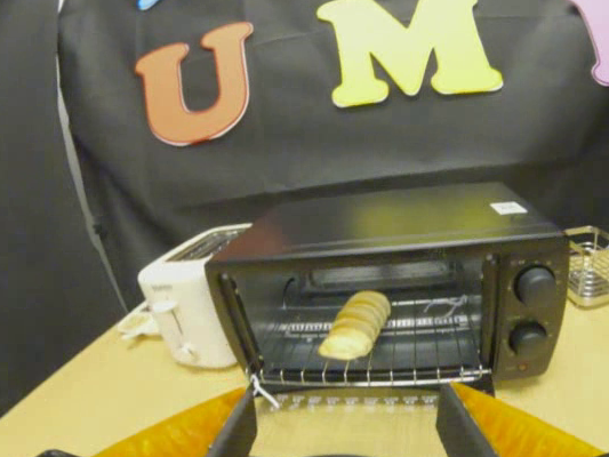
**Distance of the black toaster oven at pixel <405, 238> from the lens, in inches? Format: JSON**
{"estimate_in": 11.9}

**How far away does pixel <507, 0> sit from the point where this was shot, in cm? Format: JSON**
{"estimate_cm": 56.7}

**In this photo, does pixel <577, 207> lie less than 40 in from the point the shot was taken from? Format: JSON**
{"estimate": true}

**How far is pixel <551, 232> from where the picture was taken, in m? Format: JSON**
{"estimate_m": 0.250}

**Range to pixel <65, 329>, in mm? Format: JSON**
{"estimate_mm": 763}

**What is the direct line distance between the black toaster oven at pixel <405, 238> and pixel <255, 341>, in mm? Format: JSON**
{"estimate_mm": 209}

